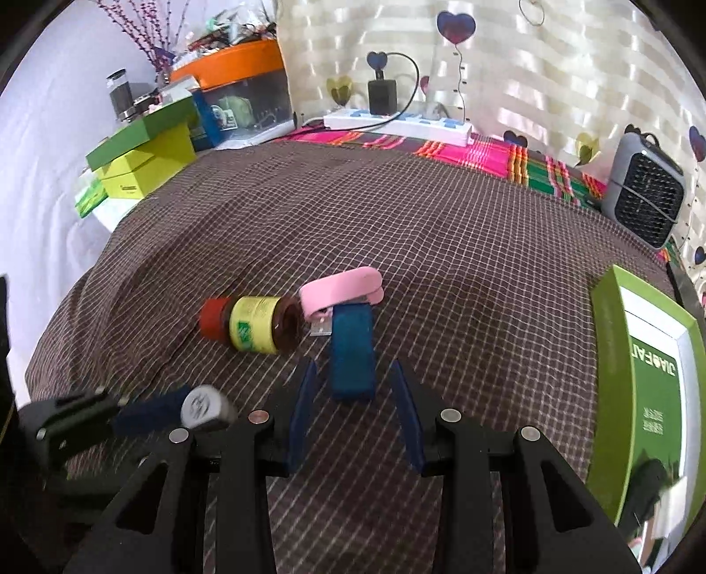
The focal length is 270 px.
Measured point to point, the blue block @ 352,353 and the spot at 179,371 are 10cm apart.
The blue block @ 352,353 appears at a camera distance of 12cm.
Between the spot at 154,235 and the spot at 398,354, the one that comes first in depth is the spot at 398,354.
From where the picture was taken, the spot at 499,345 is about 13cm away.
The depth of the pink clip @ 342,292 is 14cm.
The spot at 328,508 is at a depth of 9cm.
